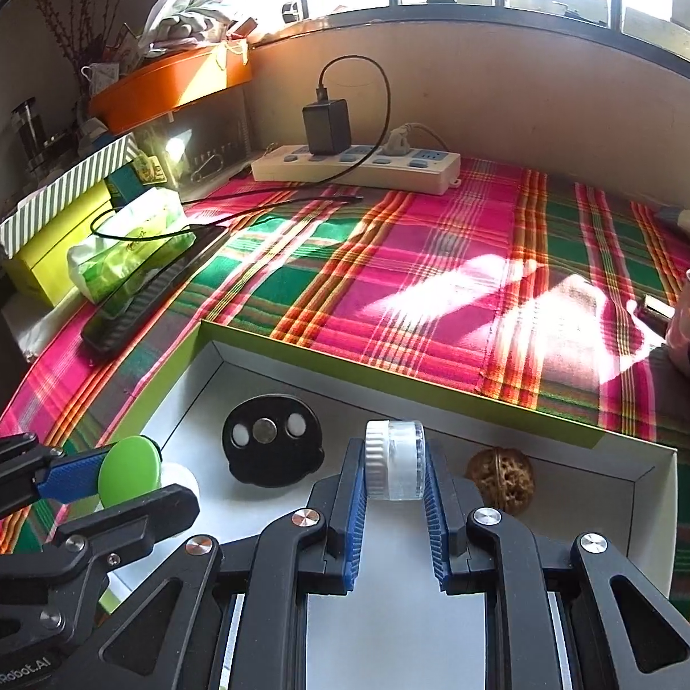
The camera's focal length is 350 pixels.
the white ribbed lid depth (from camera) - 10.3cm
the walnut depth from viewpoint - 12.3cm
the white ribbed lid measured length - 2.6cm
